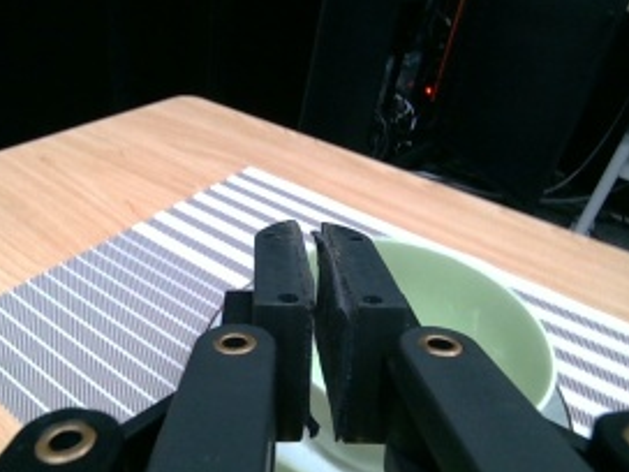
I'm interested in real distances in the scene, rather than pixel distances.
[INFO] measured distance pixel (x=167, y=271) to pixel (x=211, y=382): 29.2 cm.
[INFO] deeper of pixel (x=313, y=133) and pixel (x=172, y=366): Pixel (x=313, y=133).
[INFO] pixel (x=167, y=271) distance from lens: 33.9 cm.
